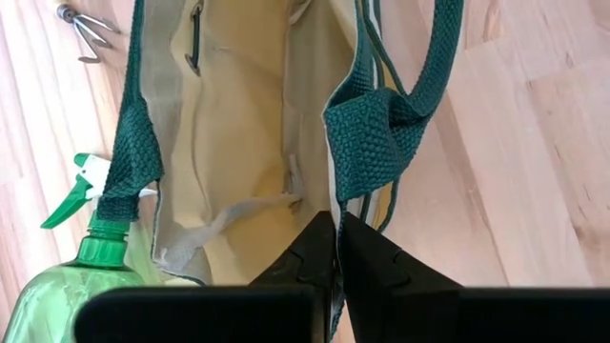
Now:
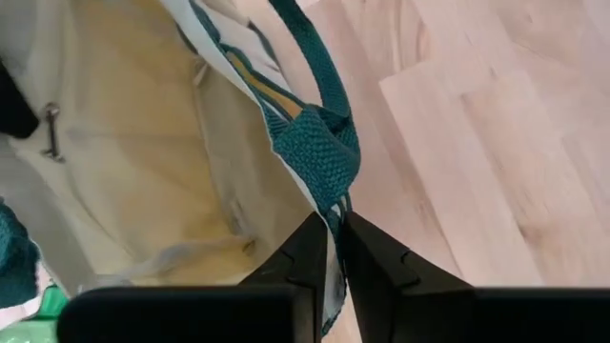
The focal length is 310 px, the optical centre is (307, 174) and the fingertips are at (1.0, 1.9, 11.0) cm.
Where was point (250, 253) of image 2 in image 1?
[294, 212]
